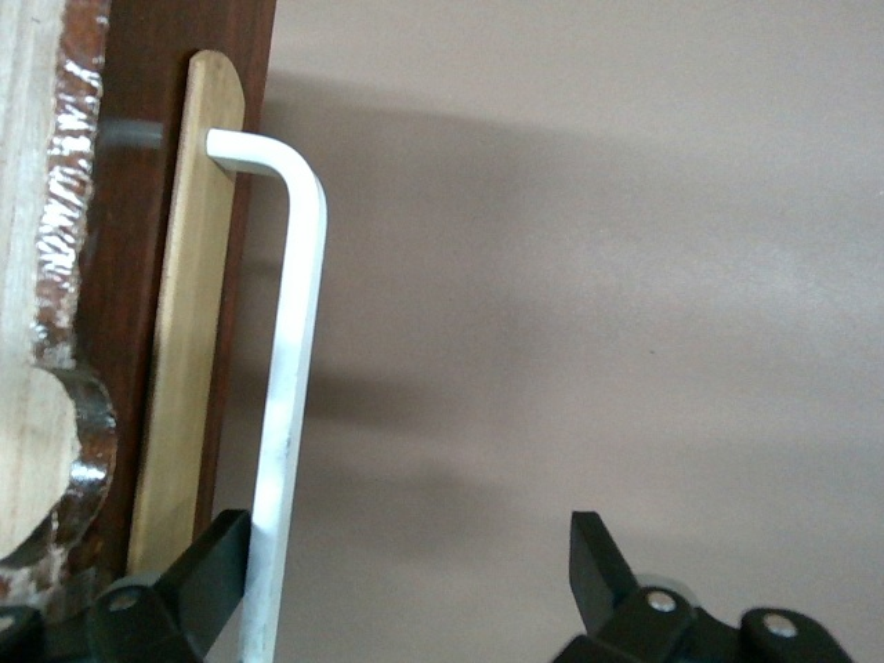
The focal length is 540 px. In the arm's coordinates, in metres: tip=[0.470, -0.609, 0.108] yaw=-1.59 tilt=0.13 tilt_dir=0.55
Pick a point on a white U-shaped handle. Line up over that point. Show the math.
White U-shaped handle: pixel (246, 152)
Where the gripper would land: (442, 459)
Gap right in the image ≈ -0.040 m
Gap up in the image ≈ 0.112 m
Image right, in the arm's axes = (cos(yaw), sin(yaw)) = (cos(-1.59), sin(-1.59)) = (-0.019, -1.000)
Image up, in the arm's axes = (-sin(yaw), cos(yaw)) = (1.000, -0.019)
Move = gap right * image right + gap up * image up = -0.040 * (-0.019, -1.000) + 0.112 * (1.000, -0.019) = (0.113, 0.038) m
Goal = tip + move = (0.470, -0.609) + (0.113, 0.038) = (0.583, -0.571) m
Length of the move = sqrt(0.113^2 + 0.038^2) = 0.119 m
Already lined up (within 0.02 m)? 0.119 >= 0.02, so no
